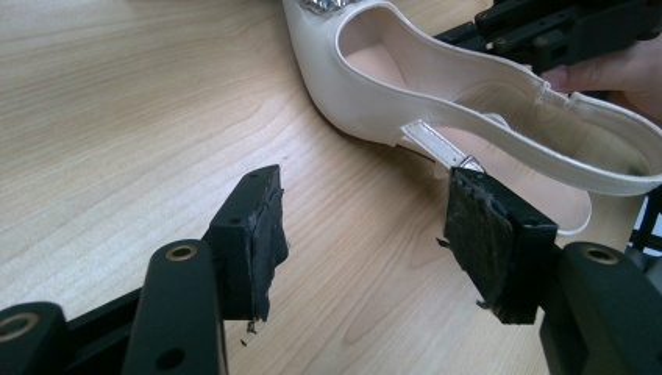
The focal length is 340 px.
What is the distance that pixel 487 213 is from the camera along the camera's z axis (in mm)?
82

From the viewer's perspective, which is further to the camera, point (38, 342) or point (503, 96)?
point (503, 96)

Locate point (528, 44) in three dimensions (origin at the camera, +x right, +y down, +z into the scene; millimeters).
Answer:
(120, -87, 204)

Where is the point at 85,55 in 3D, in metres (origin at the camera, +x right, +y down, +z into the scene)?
(-0.126, -0.068, 0.172)

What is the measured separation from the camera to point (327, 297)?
17.4cm

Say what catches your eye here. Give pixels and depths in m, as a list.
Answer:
- strap [437,144]: 0.146 m

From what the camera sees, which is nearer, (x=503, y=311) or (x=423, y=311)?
(x=503, y=311)

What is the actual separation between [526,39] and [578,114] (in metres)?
0.075

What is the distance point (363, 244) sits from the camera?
0.193m

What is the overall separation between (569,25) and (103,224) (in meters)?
0.263

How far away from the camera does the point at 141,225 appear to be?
15.4cm

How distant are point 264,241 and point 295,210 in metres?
0.100

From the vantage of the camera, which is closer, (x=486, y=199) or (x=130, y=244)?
(x=486, y=199)

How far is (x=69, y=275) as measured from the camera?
0.137m

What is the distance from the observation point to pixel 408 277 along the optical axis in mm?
196

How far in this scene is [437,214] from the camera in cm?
22.1

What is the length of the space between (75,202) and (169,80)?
3.10 inches

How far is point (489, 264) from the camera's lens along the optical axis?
0.270 ft
